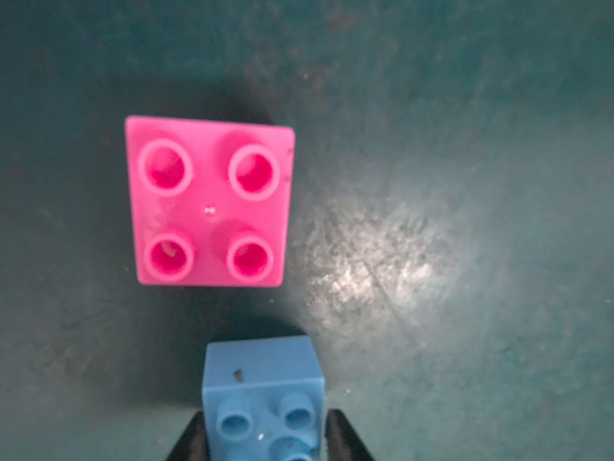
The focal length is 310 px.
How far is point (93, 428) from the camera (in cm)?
9.9
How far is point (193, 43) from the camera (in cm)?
6.7
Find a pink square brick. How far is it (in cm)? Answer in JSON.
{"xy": [209, 172], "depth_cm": 6.0}
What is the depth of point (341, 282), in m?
0.090
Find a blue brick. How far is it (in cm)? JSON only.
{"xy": [264, 377], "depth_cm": 8.1}
